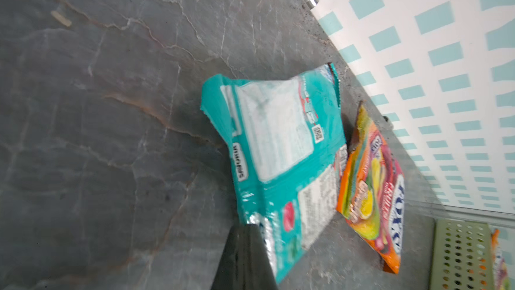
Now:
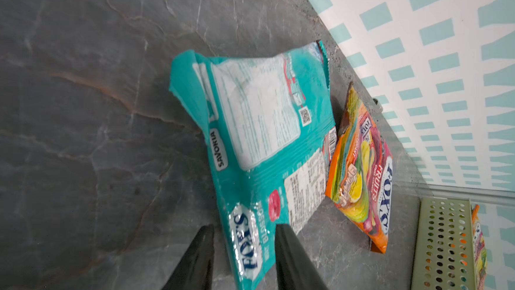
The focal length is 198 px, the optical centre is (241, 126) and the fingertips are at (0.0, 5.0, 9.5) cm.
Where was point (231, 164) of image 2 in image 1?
[250, 176]
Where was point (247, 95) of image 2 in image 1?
[266, 113]
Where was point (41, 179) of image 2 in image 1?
[94, 184]
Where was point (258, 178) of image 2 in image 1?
[274, 189]
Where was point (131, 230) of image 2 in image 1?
[161, 233]
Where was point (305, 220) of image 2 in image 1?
[316, 233]
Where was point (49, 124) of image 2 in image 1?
[102, 137]
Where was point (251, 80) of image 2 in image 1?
[270, 100]
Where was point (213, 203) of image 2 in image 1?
[231, 212]
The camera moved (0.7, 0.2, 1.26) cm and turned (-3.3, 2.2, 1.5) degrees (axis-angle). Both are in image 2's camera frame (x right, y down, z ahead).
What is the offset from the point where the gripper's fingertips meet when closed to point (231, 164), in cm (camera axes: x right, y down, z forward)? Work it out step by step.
Match in image 1: (250, 176)
Lens distortion: small
With the camera's turn undone = (250, 176) rotated by (3.3, -2.2, -1.5) degrees = (243, 164)
Disparity in x = 243 - 231 = 12 px
Pixels from centre = 243 - 241 = 2 px
Depth = (focal length · move right - pixels from centre · move ahead) / disparity = (198 · 0.7 - 2 · 1.26) / 12 = (138.6 - 2.52) / 12 = 136.08 / 12 = 11.3 cm
Right of the camera = (x - centre x) · depth / focal length = (231 - 241) · 11.3 / 198 = -0.6 cm
Down from the camera = (y - centre y) · depth / focal length = (164 - 126) · 11.3 / 198 = 2.2 cm
Offset = (right, down, depth) - fingertips = (-0.6, 2.2, 11.3) - (0.0, 5.0, 9.5) = (-0.6, -2.8, 1.8) cm
If I closed now, would that point be between the fingertips? no
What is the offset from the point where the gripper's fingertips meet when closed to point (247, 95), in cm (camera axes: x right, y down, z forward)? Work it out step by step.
Match in image 1: (266, 113)
Lens distortion: small
With the camera's turn undone = (266, 113) rotated by (3.3, -2.2, -1.5) degrees = (258, 101)
Disparity in x = 258 - 247 = 11 px
Pixels from centre = 258 - 241 = 17 px
Depth = (focal length · move right - pixels from centre · move ahead) / disparity = (198 · 0.7 - 17 · 1.26) / 11 = (138.6 - 21.42) / 11 = 117.18 / 11 = 10.7 cm
Right of the camera = (x - centre x) · depth / focal length = (247 - 241) · 10.7 / 198 = 0.3 cm
Down from the camera = (y - centre y) · depth / focal length = (95 - 126) · 10.7 / 198 = -1.7 cm
Offset = (right, down, depth) - fingertips = (0.3, -1.7, 10.7) - (0.0, 5.0, 9.5) = (0.3, -6.7, 1.2) cm
If I closed now, would that point be between the fingertips? no
